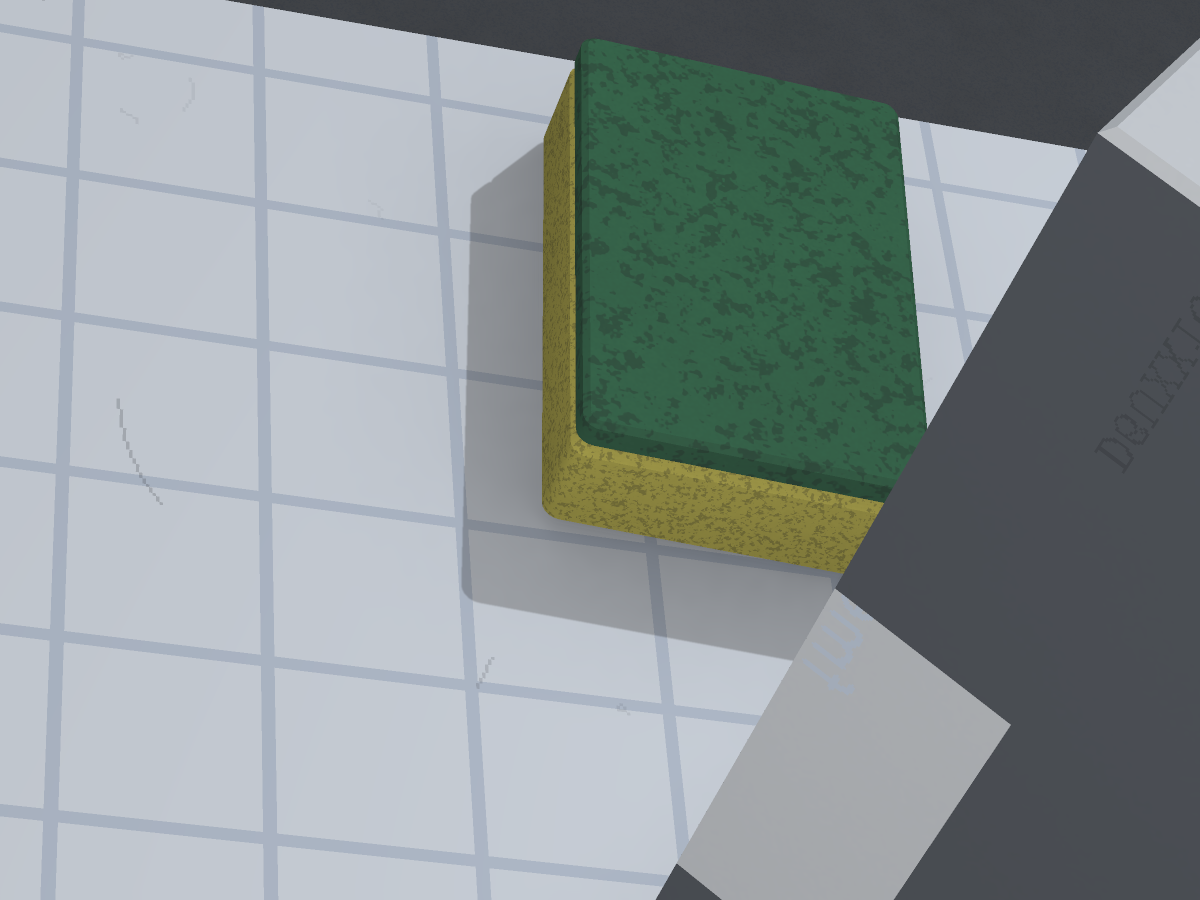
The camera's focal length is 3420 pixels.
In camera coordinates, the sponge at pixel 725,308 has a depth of 56.9 cm.
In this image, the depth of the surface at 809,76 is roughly 164.4 cm.
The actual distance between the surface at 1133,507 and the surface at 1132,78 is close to 150.0 cm.
